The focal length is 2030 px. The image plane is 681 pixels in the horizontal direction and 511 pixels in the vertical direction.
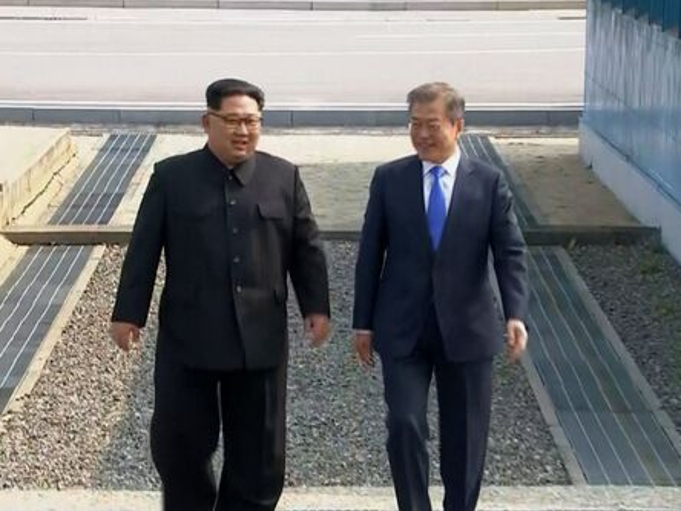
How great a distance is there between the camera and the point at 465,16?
3117 centimetres

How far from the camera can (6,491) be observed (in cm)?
821

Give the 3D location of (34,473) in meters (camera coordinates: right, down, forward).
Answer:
(-1.31, 0.94, 8.74)

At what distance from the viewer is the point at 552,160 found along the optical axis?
1716 centimetres

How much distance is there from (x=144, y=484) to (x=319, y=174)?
791 centimetres

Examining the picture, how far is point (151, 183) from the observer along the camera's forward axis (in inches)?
274

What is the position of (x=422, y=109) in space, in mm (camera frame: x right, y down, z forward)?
(278, -494, 6895)

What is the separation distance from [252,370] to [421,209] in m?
0.81

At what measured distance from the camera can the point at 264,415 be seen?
23.0 ft

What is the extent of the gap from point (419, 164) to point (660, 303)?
5.14m

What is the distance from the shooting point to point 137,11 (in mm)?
31120

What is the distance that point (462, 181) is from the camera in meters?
7.08

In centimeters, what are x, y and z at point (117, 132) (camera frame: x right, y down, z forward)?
(-205, -113, 1872)

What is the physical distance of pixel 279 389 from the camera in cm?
704

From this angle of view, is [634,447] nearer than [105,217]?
Yes

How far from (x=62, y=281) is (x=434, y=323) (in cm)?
574

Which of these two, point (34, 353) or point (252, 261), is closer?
point (252, 261)

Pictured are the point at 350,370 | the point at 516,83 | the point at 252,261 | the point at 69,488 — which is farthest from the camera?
the point at 516,83

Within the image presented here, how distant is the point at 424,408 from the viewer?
278 inches

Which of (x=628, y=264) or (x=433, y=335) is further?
(x=628, y=264)

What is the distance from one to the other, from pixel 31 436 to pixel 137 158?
803 centimetres

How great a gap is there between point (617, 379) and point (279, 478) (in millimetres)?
3718

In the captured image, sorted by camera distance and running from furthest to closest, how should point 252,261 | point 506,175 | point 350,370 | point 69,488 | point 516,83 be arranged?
point 516,83
point 506,175
point 350,370
point 69,488
point 252,261
